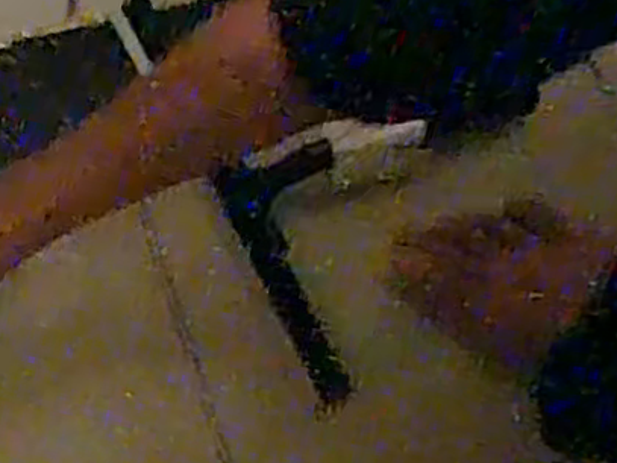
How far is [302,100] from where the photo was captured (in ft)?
1.73

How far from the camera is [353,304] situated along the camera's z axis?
1.861ft

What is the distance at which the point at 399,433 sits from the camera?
56.8 centimetres

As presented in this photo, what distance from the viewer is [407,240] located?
1.820 ft

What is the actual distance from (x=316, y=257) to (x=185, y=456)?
12.9 centimetres

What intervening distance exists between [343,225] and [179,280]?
0.300ft

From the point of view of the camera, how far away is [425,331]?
56.6cm

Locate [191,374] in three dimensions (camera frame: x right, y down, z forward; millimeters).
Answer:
(-63, 79, 563)

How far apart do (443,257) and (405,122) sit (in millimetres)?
76

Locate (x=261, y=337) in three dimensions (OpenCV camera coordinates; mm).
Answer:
(-25, 58, 569)

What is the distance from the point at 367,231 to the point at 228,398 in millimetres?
117

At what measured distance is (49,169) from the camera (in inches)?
21.47

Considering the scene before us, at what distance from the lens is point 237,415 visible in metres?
0.56

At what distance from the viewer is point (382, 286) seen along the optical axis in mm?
563

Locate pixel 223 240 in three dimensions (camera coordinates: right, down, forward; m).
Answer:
(-0.046, 0.005, 0.560)

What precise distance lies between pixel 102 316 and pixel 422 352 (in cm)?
17.2

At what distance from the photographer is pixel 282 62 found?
0.52m

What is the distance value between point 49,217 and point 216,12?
14.3cm
